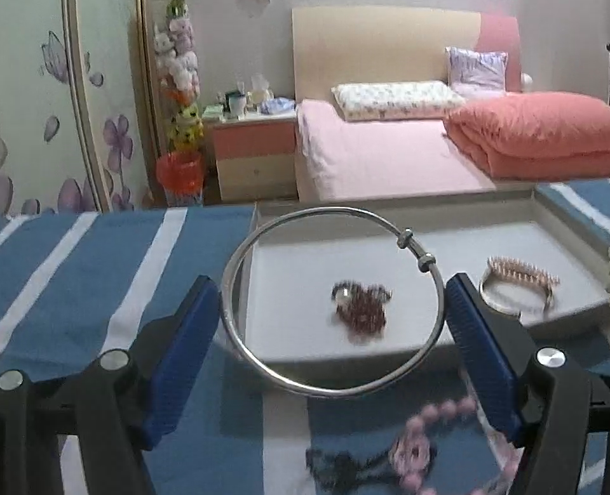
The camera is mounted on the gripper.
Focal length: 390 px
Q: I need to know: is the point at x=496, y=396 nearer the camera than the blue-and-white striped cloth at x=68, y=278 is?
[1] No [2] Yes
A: [2]
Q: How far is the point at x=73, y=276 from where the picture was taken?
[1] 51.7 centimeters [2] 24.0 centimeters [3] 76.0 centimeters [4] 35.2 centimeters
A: [4]
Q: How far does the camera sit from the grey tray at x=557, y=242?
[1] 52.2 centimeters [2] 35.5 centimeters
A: [2]
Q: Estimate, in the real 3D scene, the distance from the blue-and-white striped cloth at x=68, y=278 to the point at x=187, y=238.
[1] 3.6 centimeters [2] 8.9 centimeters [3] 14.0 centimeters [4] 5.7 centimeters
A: [3]
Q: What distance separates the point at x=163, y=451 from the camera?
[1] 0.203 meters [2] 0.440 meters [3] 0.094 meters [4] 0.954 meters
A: [1]
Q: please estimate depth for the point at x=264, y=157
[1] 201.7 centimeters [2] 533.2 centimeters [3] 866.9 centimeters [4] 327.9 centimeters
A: [1]
